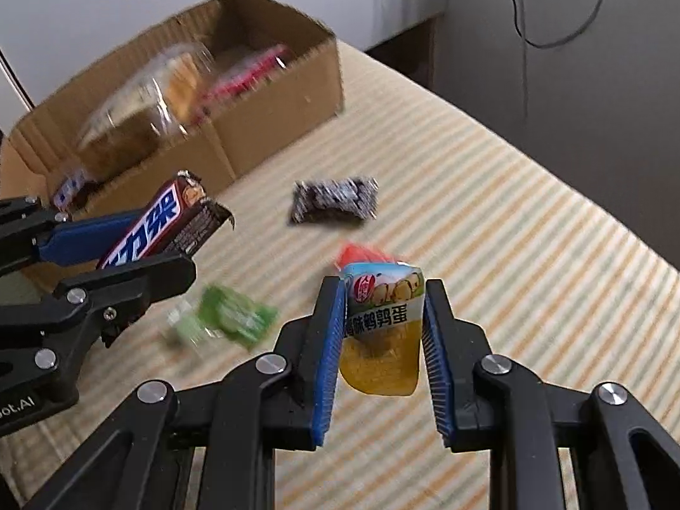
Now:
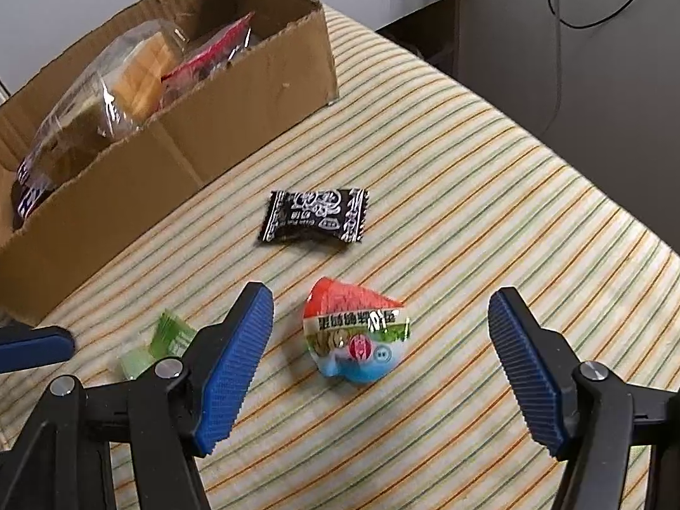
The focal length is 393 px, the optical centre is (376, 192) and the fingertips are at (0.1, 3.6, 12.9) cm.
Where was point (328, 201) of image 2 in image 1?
[346, 189]
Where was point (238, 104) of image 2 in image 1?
[271, 113]
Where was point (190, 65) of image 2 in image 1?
[234, 81]
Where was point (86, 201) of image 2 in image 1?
[144, 188]
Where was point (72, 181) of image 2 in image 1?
[136, 171]
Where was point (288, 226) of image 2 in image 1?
[316, 209]
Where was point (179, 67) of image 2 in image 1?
[222, 82]
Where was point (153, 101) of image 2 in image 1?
[192, 108]
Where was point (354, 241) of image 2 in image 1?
[370, 219]
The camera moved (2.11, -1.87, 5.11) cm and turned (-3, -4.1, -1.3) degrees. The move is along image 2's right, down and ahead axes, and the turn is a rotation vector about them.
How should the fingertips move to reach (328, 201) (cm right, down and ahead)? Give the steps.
Match in image 1: (346, 189)
Lens distortion: small
Corrected for the turn = (346, 189) rotated by (3, 4.1, 1.3) degrees = (374, 168)
Parallax in x = 374 − 328 = 46 px
Pixels from centre = 374 − 376 = -2 px
Depth = (focal length × move right − pixels from centre × move ahead) ÷ parallax = (393 × 2.11 − (-2) × 5.11) ÷ 46 = (829.23 − (-10.22)) ÷ 46 = 839.45 ÷ 46 = 18.2 cm
Right of the camera = (x − centre x) × depth ÷ focal length = (328 − 376) × 18.2 ÷ 393 = -2.2 cm
Down from the camera = (y − centre y) × depth ÷ focal length = (201 − 192) × 18.2 ÷ 393 = 0.4 cm
Offset = (right, down, depth) − fingertips = (-2.2, 0.4, 18.2) − (0.1, 3.6, 12.9) = (-2.3, -3.2, 5.3) cm
Would closing now pinch that exact spot? no
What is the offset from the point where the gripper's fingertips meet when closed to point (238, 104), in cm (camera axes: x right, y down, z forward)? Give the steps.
Match in image 1: (271, 113)
Lens distortion: small
Corrected for the turn = (271, 113) rotated by (3, 4.1, 1.3) degrees = (302, 91)
Parallax in x = 302 − 238 = 64 px
Pixels from centre = 302 − 376 = -74 px
Depth = (focal length × move right − pixels from centre × move ahead) ÷ parallax = (393 × 2.11 − (-74) × 5.11) ÷ 64 = (829.23 − (-378.14)) ÷ 64 = 1207.37 ÷ 64 = 18.9 cm
Right of the camera ≈ -7.1 cm
Down from the camera ≈ -4.5 cm
Offset = (right, down, depth) − fingertips = (-7.1, -4.5, 18.9) − (0.1, 3.6, 12.9) = (-7.2, -8.1, 6.0) cm
Would closing now pinch that exact spot? no
